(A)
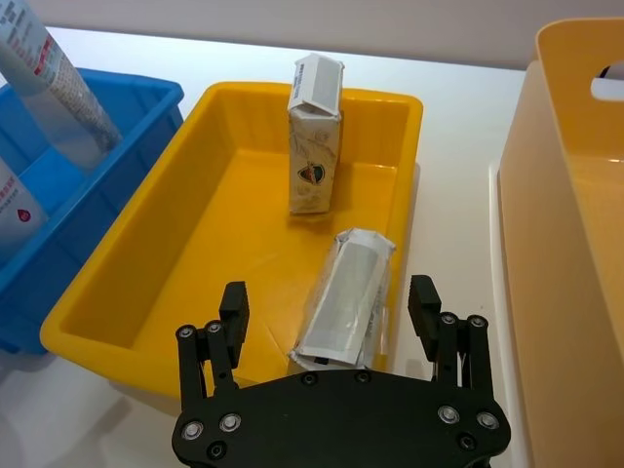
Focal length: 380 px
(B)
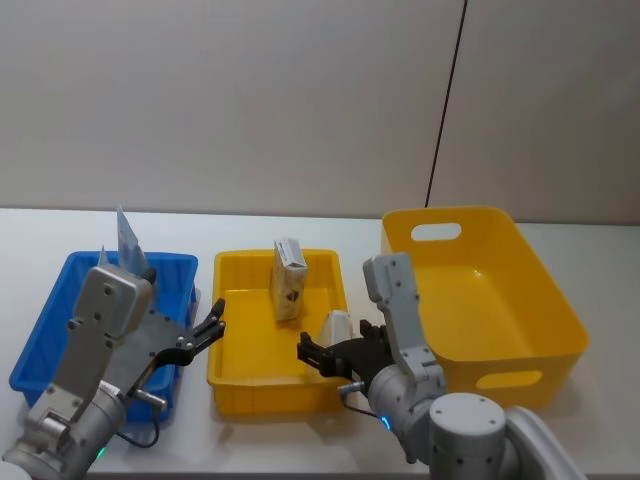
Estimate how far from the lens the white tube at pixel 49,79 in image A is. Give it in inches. 10.5
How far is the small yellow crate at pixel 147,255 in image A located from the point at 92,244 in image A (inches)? 2.0
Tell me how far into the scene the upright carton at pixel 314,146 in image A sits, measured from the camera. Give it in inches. 10.0
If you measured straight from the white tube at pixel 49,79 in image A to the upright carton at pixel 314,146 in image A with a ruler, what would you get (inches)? 7.6
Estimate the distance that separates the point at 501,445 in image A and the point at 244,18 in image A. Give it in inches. 20.8
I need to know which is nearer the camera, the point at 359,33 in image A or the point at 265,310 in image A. point at 265,310 in image A
